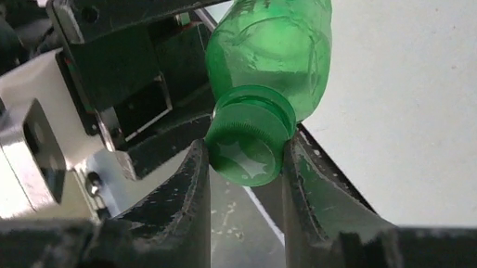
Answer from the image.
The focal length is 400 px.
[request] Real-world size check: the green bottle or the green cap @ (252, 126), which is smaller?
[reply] The green cap.
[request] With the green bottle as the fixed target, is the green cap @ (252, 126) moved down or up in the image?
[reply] Up.
